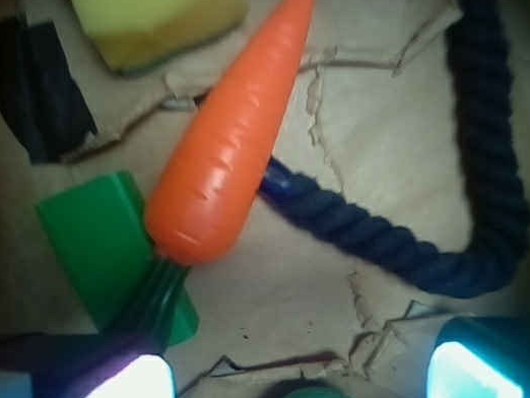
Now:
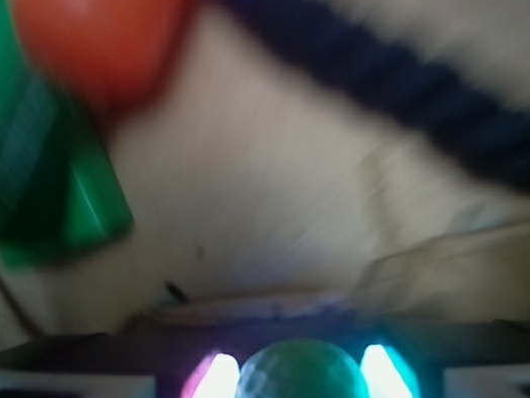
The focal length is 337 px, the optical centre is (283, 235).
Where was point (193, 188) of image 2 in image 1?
[242, 281]
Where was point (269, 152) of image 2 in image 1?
[298, 254]
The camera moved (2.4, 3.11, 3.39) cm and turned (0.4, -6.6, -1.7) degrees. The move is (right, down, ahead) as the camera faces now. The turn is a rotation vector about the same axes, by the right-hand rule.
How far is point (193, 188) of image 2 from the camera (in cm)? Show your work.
Match in image 1: (242, 281)
Lens distortion: small
Without the rotation = (242, 281) rotated by (-0.4, 6.6, 1.7) degrees = (280, 282)
Disparity in y = 282 - 188 = 94 px
Pixels from centre = 282 - 235 = 47 px
Depth = (focal length * move down - pixels from centre * move ahead) / disparity = (337 * 3.11 - 47 * 3.39) / 94 = (1048.07 - 159.33) / 94 = 888.74 / 94 = 9.5 cm
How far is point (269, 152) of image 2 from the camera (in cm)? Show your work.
Match in image 1: (298, 254)
Lens distortion: small
Without the rotation = (298, 254) rotated by (-0.4, 6.6, 1.7) degrees = (337, 258)
Disparity in y = 258 - 152 = 106 px
Pixels from centre = 258 - 235 = 23 px
Depth = (focal length * move down - pixels from centre * move ahead) / disparity = (337 * 3.11 - 23 * 3.39) / 106 = (1048.07 - 77.97) / 106 = 970.1 / 106 = 9.2 cm
